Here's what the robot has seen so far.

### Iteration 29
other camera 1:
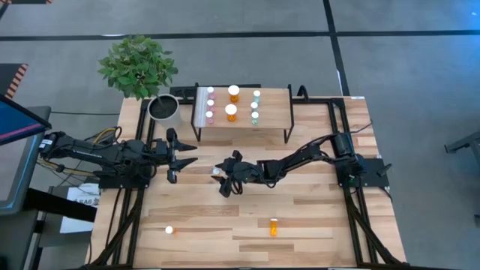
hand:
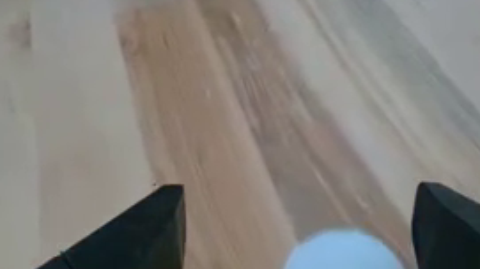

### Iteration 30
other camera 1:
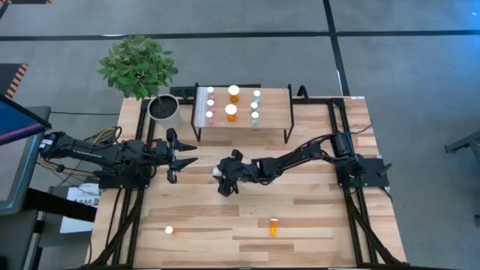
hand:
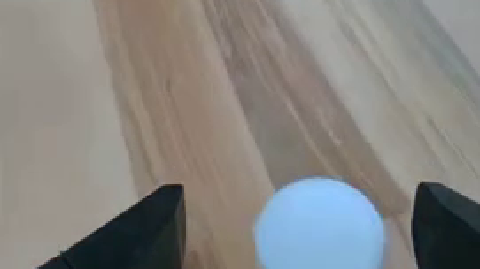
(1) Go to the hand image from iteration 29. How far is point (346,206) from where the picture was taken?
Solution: ~20.5cm
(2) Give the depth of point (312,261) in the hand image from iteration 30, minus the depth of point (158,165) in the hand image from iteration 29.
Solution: -11.6cm
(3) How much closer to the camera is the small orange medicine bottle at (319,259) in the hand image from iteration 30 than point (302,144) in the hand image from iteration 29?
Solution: 11.4cm
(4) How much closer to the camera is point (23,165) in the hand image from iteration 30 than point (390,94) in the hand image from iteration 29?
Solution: 4.0cm
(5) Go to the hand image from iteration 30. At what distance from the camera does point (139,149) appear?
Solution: ~20.1cm
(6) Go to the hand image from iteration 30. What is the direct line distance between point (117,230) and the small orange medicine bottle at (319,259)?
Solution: ~4.6cm
